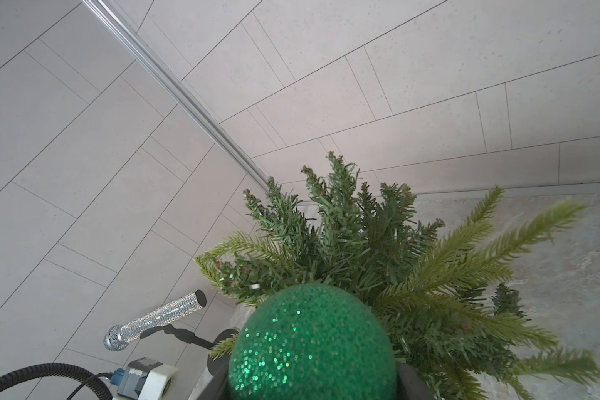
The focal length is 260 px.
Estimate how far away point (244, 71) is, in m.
0.56
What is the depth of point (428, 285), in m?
0.19
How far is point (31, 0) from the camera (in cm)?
52.2
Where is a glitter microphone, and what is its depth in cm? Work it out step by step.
Pixel: (121, 334)
Edges: (104, 344), (203, 293)
Size in pixels = √((203 - 104)² + (344 - 293)²) = 111 px
True size ≈ 24.3 cm
Depth = focal length · true size / size in pixels = 260 · 24.3 / 111 = 56.9 cm
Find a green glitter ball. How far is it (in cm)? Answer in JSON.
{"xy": [311, 371], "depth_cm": 7.0}
